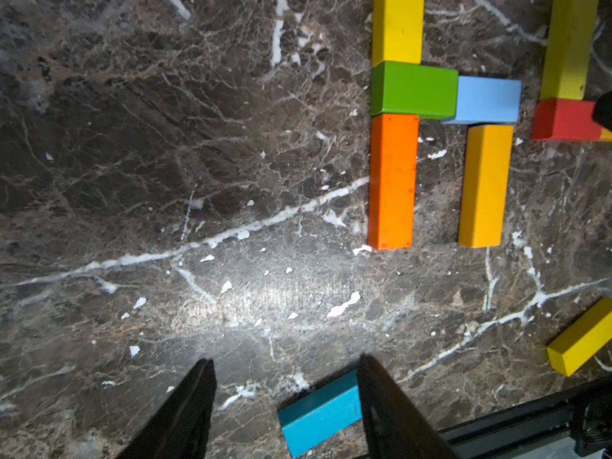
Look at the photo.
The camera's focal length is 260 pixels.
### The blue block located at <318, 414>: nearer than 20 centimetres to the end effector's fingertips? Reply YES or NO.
YES

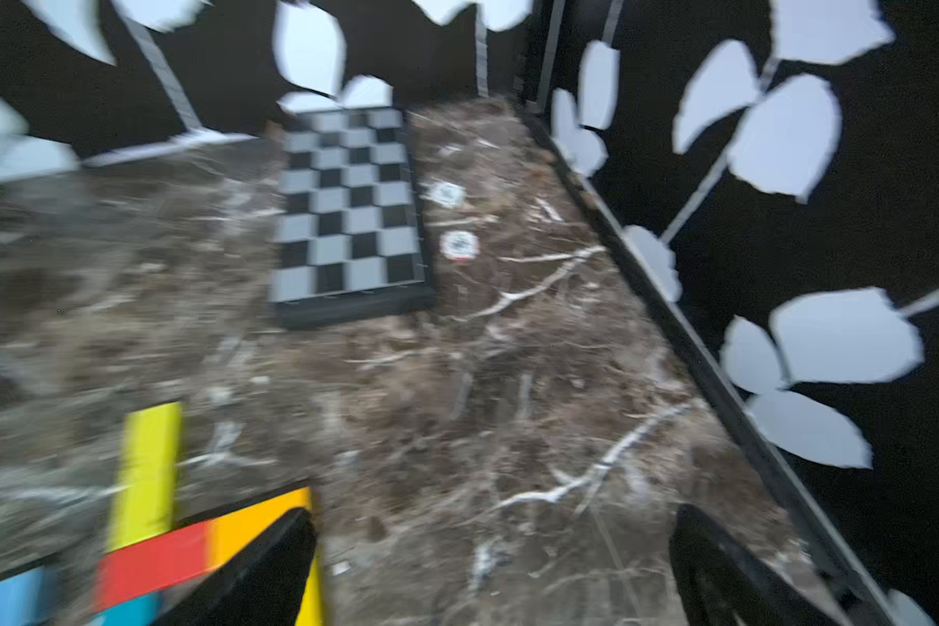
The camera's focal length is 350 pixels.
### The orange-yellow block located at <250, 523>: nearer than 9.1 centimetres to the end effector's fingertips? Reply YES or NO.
NO

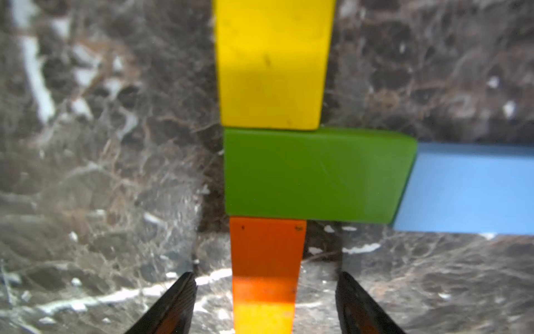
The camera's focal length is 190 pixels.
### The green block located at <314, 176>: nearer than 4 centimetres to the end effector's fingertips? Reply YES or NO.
NO

